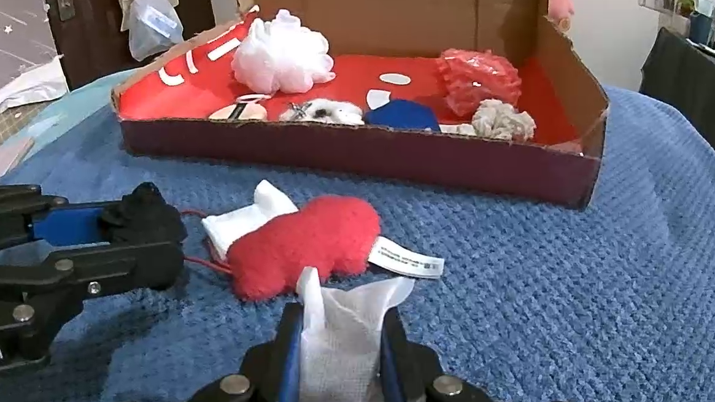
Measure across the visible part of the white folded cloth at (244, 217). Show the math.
True size ~ 4.5 cm
Edges: (210, 241), (282, 192)
Size in the image = sqrt((282 - 210)**2 + (241 - 192)**2) = 87 px
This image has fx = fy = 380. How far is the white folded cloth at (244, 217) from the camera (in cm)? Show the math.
Depth = focal length * true size / size in the image = 380 * 4.5 / 87 = 19.7 cm
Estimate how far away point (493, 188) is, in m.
0.207
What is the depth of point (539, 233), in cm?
18.5
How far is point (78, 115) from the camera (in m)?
0.448
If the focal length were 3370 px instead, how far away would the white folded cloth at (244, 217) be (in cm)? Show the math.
Depth = focal length * true size / size in the image = 3370 * 4.5 / 87 = 174.3 cm
